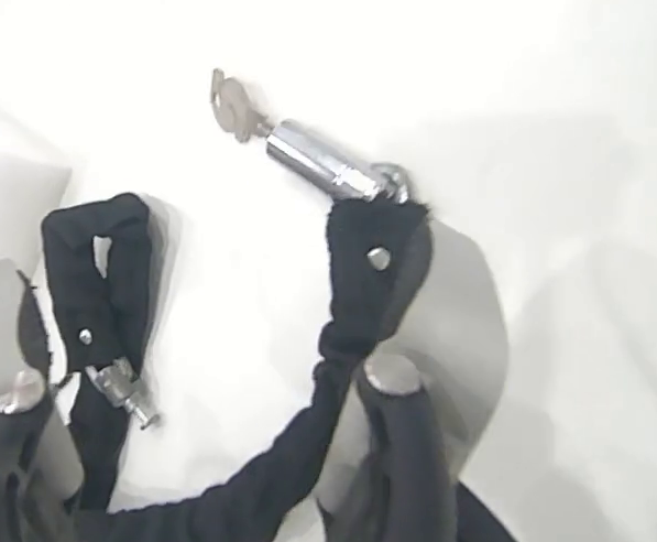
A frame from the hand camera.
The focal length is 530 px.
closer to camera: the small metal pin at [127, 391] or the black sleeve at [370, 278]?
The black sleeve is closer to the camera.
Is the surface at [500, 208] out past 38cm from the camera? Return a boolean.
false
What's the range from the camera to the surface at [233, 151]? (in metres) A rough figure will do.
About 0.23m.
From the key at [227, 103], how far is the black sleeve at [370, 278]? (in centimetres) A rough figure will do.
Estimated: 10cm.
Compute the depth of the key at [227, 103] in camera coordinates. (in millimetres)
Close to 226mm.
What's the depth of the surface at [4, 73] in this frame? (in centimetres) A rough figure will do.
Around 32cm.
